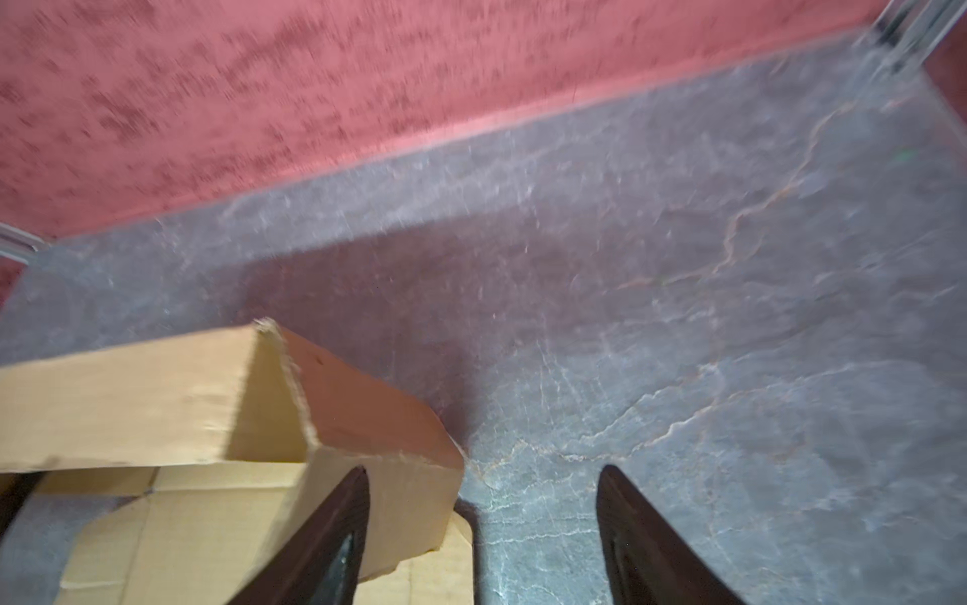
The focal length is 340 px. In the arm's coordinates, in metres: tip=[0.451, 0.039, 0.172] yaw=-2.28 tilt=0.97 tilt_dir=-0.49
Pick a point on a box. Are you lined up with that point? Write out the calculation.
Box: at (229, 421)
Spot straight below the gripper: (548, 485)
Gap right in the picture: about -0.095 m
Gap up in the picture: about 0.020 m
Picture right, in the arm's axes = (cos(yaw), sin(yaw)) = (cos(-2.28), sin(-2.28)) = (-0.651, -0.759)
Picture up, in the arm's axes = (-sin(yaw), cos(yaw)) = (0.759, -0.651)
Move = gap right * picture right + gap up * picture up = -0.095 * (-0.651, -0.759) + 0.020 * (0.759, -0.651) = (0.077, 0.059) m
Target = tip + move = (0.451, 0.039) + (0.077, 0.059) = (0.528, 0.098) m
Length of the move = sqrt(0.077^2 + 0.059^2) = 0.097 m
Lined up (within 0.02 m)? 0.097 >= 0.02, so no
